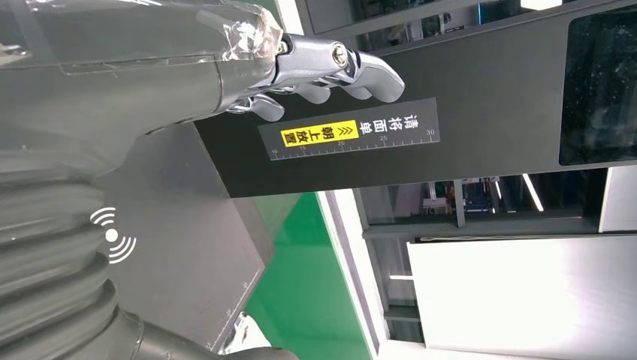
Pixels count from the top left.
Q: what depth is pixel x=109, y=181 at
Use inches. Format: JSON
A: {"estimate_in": 12}
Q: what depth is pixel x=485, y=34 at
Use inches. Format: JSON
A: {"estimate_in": 11}
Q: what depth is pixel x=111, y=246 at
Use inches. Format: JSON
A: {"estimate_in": 12}
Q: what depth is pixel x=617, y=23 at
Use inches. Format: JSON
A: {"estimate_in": 10}
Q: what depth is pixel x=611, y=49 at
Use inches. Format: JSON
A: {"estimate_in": 10}
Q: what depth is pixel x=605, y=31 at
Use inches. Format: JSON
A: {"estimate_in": 10}
